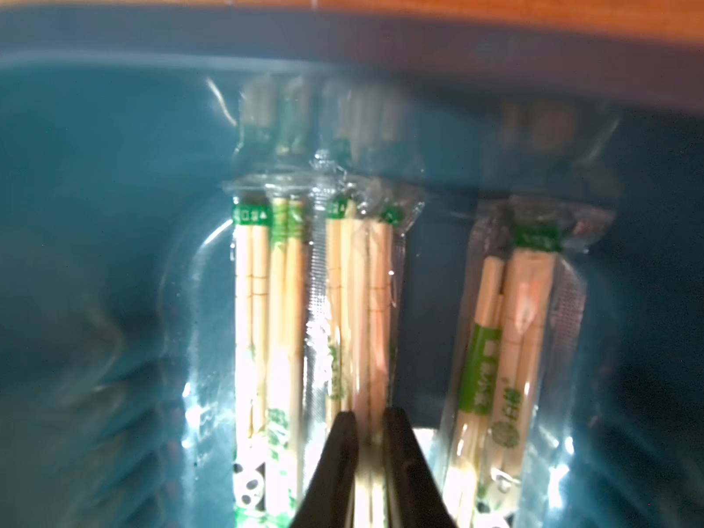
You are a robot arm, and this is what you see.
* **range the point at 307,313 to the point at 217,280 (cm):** 3.0
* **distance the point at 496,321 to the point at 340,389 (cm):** 5.2
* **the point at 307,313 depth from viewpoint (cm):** 9.6
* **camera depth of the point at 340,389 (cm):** 9.3
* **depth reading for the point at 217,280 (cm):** 9.8
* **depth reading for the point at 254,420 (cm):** 9.9
